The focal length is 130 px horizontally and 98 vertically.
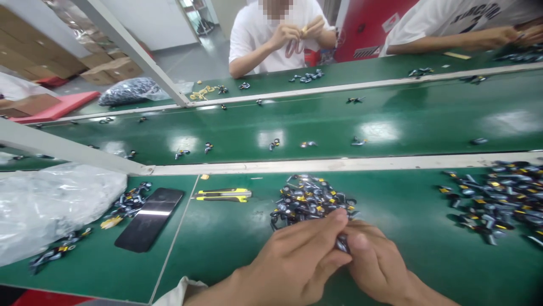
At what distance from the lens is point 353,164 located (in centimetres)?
32.7

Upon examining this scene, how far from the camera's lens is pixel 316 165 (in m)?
0.339

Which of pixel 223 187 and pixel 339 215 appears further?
pixel 223 187

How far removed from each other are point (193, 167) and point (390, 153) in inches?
84.30

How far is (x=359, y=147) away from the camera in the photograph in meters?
1.682

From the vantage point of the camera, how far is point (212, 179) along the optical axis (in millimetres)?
359

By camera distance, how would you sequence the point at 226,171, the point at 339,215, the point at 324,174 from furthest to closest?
the point at 226,171 > the point at 324,174 > the point at 339,215

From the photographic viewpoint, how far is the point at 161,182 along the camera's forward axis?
1.258 ft

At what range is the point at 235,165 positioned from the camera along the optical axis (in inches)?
14.82

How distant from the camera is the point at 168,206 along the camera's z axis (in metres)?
0.329

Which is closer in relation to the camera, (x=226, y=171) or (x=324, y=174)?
(x=324, y=174)

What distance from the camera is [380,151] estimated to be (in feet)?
5.279

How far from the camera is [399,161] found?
0.323 meters

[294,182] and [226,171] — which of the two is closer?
[294,182]

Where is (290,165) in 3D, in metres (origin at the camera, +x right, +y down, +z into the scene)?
(0.063, 0.035, 0.349)

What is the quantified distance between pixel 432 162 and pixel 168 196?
66.8 cm

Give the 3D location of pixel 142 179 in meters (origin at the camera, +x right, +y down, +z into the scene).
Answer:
(-0.384, 0.097, 0.405)

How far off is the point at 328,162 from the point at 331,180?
6.6cm

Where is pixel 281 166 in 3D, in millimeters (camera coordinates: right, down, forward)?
(39, 40, 352)

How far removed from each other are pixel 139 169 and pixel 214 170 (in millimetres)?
253

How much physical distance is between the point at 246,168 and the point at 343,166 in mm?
251

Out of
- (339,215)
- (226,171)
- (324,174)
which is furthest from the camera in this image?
(226,171)

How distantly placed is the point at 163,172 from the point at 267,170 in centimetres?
32.6
